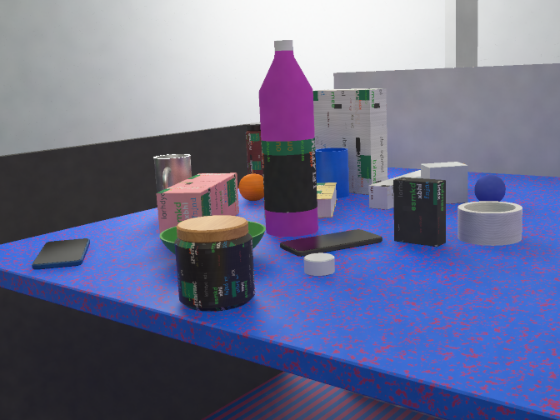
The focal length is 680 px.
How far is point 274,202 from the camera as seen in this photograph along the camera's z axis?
43.34 inches

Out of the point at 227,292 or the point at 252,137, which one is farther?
the point at 252,137

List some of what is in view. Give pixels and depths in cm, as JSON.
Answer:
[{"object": "mug", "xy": [333, 168], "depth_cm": 140.2}, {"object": "ball", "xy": [490, 188], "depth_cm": 124.3}, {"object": "box", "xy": [452, 178], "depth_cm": 129.1}]

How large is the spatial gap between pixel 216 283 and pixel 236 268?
0.091ft

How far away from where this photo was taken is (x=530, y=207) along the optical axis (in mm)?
1237

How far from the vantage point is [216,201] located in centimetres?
117.4

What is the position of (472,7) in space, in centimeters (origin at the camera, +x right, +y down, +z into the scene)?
(77.4, -81.5, 273.1)

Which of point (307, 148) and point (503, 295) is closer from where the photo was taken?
point (503, 295)

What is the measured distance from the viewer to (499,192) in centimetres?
124.5

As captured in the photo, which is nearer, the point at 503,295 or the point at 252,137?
the point at 503,295

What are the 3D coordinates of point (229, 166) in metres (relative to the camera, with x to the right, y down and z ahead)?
(-0.143, -0.124, 1.933)

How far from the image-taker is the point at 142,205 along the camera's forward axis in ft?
5.577

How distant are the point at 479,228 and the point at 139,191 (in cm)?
95.0

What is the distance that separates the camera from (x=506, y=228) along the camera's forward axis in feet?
3.228

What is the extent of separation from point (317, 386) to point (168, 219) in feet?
3.783

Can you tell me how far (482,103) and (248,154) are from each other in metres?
0.576

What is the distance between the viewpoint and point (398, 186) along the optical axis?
3.342 ft

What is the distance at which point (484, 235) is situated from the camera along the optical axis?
3.245 ft
